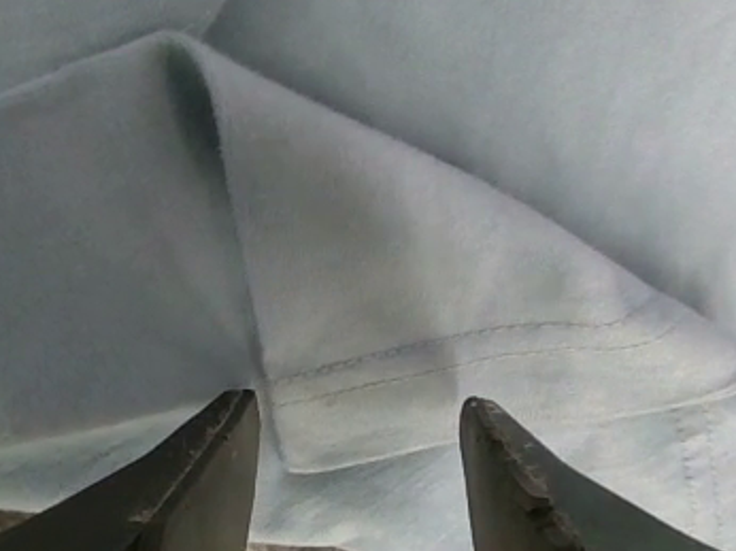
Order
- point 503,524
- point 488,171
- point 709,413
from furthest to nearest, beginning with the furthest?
point 709,413 > point 488,171 > point 503,524

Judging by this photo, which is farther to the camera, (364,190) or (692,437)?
(692,437)

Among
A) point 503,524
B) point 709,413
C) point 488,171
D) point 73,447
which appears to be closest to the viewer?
point 503,524

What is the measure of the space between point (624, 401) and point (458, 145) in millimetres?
61

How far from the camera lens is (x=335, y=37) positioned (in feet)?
0.452

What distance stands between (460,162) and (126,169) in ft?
0.206

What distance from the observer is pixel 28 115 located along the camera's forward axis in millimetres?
111

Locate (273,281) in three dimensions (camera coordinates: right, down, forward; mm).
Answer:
(-15, 1, 132)

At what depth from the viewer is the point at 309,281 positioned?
0.134 meters

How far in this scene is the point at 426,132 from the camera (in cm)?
15.1

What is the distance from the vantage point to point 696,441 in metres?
0.182

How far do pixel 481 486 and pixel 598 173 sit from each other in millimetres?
70

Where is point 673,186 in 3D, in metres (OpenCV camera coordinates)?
(0.065, -0.019, 0.177)

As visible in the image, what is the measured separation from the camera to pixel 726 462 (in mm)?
186

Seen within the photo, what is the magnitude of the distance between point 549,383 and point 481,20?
0.225 ft

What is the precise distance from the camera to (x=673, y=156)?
0.174 meters

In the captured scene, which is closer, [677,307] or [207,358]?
[207,358]

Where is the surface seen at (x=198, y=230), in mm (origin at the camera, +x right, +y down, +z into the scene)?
(-26, -7, 129)

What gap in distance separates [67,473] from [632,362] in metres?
0.107

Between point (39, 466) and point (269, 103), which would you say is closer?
point (269, 103)

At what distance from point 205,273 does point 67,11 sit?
43mm

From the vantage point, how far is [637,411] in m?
0.168

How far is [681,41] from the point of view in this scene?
0.163 m
